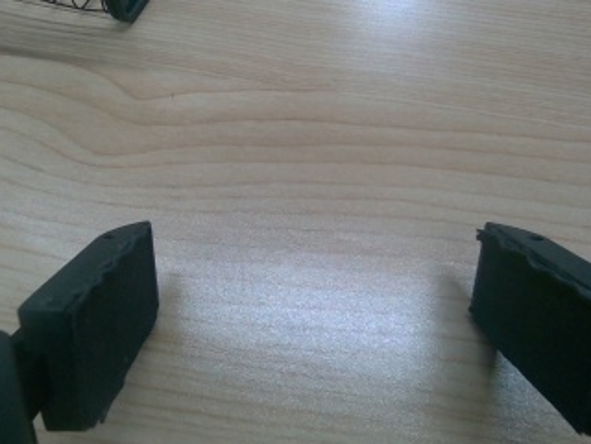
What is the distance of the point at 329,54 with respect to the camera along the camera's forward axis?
0.495ft

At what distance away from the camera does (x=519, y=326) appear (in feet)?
0.257

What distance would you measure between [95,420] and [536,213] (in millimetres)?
125

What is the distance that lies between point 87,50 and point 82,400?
0.438 feet

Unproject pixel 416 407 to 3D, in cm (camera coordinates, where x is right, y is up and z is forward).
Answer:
(2.8, -4.4, 9.5)

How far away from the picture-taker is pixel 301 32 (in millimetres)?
156

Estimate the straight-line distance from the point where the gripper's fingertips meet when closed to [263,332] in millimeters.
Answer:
26

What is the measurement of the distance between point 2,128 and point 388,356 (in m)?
0.140

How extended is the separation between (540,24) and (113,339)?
0.188 metres

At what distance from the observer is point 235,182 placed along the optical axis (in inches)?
4.82

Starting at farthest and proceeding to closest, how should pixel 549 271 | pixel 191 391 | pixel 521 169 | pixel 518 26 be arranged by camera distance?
pixel 518 26
pixel 521 169
pixel 191 391
pixel 549 271

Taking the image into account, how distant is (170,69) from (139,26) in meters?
0.028

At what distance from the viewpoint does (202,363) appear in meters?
0.097

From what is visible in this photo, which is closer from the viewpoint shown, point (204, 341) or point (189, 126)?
point (204, 341)

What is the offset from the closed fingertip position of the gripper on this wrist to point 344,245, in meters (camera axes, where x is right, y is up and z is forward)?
(0.009, 0.002, 0.002)

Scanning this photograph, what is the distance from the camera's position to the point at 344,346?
10.1cm

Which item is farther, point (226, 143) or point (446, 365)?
point (226, 143)

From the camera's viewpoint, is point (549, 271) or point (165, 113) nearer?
point (549, 271)

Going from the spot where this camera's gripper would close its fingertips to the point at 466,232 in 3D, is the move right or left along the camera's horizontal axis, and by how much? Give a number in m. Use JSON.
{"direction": "right", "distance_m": 0.045}

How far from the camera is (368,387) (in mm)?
97

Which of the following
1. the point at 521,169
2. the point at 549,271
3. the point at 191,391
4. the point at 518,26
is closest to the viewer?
the point at 549,271

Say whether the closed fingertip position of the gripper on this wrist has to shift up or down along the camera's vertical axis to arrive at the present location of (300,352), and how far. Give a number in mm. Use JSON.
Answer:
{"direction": "down", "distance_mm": 24}

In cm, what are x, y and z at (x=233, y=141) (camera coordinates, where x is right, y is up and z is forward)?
(-2.0, 2.6, 13.0)

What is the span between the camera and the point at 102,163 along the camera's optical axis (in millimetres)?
124

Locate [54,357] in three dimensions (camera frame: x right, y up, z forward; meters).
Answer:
(-0.038, -0.021, 0.060)

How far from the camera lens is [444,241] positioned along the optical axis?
0.381 ft

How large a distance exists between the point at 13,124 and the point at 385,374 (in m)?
0.139
